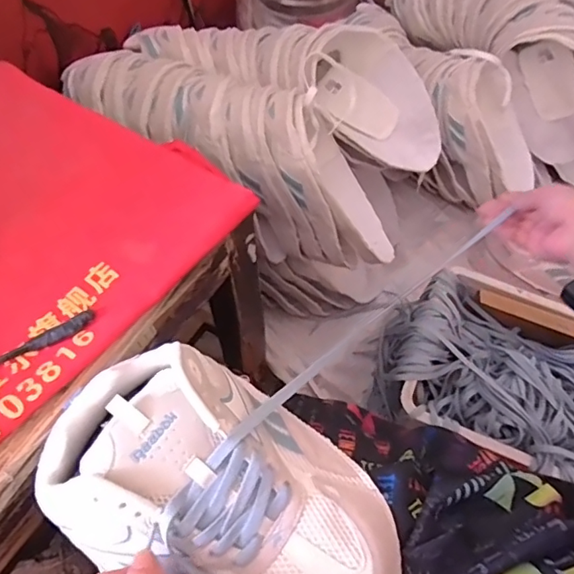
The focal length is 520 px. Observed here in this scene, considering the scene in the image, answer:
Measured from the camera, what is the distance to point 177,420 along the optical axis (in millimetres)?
319

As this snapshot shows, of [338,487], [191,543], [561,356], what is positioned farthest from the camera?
[561,356]

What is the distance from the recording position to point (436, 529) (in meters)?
0.339

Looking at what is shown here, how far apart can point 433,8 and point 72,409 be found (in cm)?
87.4

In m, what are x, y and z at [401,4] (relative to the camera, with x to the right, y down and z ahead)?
(0.202, -0.499, 0.917)

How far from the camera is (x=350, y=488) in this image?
33.4 centimetres

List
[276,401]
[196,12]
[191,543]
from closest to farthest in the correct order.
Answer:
[191,543] → [276,401] → [196,12]

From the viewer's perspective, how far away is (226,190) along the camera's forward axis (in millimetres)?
417

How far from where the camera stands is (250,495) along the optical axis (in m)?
0.308

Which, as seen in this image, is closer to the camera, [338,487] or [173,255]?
[338,487]

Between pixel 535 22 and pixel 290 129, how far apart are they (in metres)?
0.458

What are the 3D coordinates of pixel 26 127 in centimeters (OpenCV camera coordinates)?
(-22.8, -13.9, 45.4)

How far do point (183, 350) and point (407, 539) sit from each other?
186 millimetres

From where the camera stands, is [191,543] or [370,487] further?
[370,487]

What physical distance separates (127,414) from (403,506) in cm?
18.7

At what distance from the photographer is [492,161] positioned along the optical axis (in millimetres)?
765

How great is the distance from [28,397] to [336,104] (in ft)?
1.898

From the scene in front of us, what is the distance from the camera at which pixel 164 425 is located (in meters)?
0.316

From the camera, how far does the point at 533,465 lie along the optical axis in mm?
625

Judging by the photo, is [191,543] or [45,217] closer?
[191,543]

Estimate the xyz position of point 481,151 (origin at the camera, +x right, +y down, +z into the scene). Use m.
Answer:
(0.289, -0.201, 0.770)

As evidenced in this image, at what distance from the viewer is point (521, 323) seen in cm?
75.2

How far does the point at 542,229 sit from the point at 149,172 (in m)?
0.399
